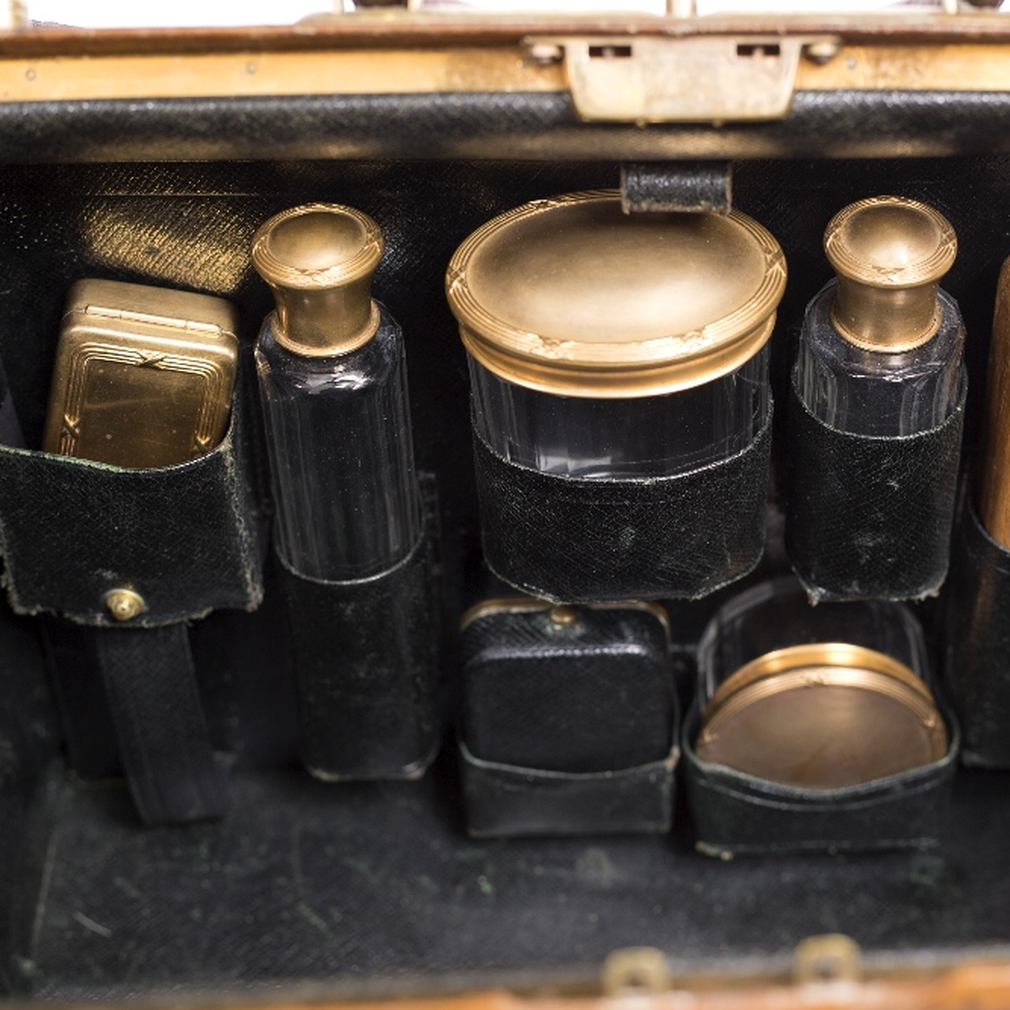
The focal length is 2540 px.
[request] How wide do my fingers need to spread to hold the brass lidded jar at pixel (x=618, y=394)? Use centimeters.
[reply] 7.3 cm
[request] Next, the distance between the engraved gold case lid at pixel (x=615, y=297) and the brass lidded jar at pixel (x=618, y=394). Use centimeters.
[reply] 2.4 cm
[request] How much jaw opening does the glass bottle with brass cap at pixel (x=333, y=397) require? Use centimeters.
[reply] 3.5 cm
[request] The engraved gold case lid at pixel (x=615, y=297) — real length? Use centimeters.
[reply] 8.0 cm
[request] In the actual world, the glass bottle with brass cap at pixel (x=333, y=397) is how far from the small black leather pouch at pixel (x=132, y=554)? Use centimeters.
[reply] 7.2 cm
